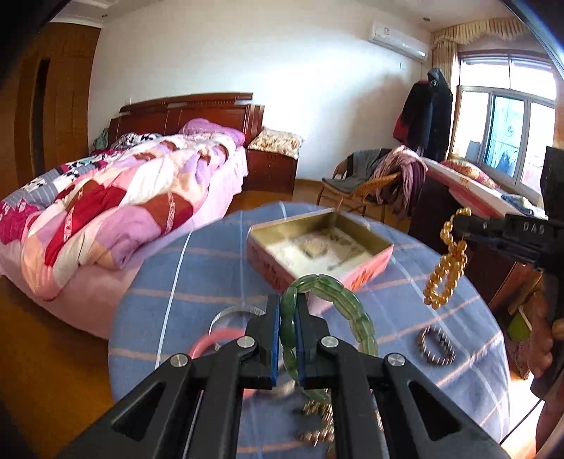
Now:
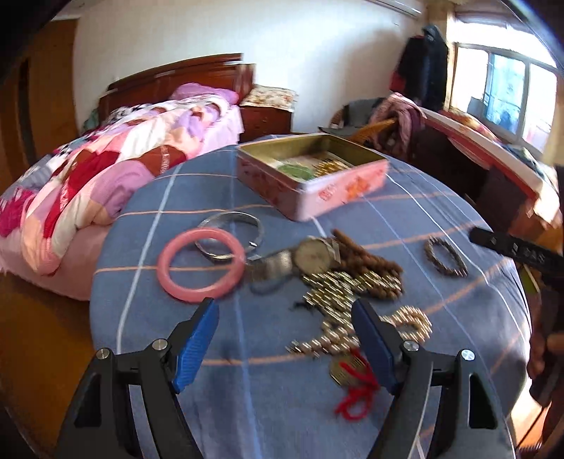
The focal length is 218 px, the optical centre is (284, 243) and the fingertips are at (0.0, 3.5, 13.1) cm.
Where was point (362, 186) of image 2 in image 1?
[366, 276]
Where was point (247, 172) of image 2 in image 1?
[257, 258]
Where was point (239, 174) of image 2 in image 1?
[249, 256]
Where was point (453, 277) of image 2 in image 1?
[440, 366]
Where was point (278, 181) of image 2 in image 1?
[287, 278]
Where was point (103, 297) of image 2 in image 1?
[123, 376]
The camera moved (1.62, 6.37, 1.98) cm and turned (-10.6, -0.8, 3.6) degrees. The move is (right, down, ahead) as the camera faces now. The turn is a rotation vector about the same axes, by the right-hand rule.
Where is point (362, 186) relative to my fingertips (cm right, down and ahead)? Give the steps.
In image 1: (366, 276)
Lens distortion: too large to triangulate
Depth by eye ≈ 28.2 cm
Right of the camera ≈ 10.9 cm
Down from the camera ≈ -7.9 cm
From the fingertips = (right, down, depth) − fingertips = (10.9, -7.9, 28.2) − (0.0, 3.5, 13.1) = (10.9, -11.4, 15.1) cm
Is that point where the fingertips would close? no
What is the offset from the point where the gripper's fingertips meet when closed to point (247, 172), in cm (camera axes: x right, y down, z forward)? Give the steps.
In image 1: (257, 258)
Lens distortion: too large to triangulate
Depth by eye ≈ 28.1 cm
Right of the camera ≈ -5.1 cm
Down from the camera ≈ -9.6 cm
From the fingertips = (right, down, depth) − fingertips = (-5.1, -9.6, 28.1) − (0.0, 3.5, 13.1) = (-5.1, -13.1, 15.0) cm
Is that point where the fingertips would close? no
